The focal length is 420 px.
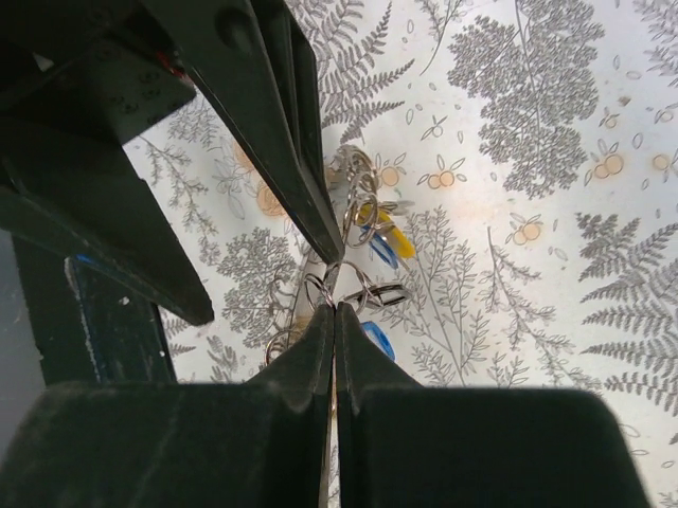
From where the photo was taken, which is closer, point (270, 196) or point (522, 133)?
point (522, 133)

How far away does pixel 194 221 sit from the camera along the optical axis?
311mm

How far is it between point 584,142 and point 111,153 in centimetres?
25.1

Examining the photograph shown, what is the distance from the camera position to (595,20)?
24.5 centimetres

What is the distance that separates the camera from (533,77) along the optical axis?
0.832 feet

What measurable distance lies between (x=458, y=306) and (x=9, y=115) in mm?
236

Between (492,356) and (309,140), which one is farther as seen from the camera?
(492,356)

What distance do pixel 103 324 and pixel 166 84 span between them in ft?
0.846

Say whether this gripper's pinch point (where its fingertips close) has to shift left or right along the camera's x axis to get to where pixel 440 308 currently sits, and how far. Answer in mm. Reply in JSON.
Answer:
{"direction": "right", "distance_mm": 66}

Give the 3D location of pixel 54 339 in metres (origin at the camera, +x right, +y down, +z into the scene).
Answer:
(-0.237, 0.067, 0.343)

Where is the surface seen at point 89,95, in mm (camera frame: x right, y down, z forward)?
(-78, -51, 128)

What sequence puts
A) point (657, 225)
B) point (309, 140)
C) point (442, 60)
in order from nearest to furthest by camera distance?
point (309, 140) → point (657, 225) → point (442, 60)

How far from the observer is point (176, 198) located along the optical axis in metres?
0.315

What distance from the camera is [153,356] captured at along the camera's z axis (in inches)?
12.67

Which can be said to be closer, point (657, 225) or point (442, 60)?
point (657, 225)

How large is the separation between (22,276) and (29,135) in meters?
0.297

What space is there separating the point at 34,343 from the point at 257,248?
0.726 ft

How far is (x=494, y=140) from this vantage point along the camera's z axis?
259 mm

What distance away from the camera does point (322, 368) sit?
88 mm

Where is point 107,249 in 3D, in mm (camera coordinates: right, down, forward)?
(-71, -3, 126)

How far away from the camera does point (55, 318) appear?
343mm

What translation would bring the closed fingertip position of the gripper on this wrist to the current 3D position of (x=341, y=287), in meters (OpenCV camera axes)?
(0.003, 0.000, 0.134)

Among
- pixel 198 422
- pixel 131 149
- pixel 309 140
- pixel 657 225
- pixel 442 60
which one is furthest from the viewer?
pixel 131 149

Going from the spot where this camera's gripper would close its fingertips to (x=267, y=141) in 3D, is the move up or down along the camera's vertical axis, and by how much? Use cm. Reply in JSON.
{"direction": "up", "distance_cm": 5.0}

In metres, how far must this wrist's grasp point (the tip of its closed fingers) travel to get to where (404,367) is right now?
0.141

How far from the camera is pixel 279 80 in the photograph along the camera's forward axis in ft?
0.412

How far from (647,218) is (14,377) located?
19.27 inches
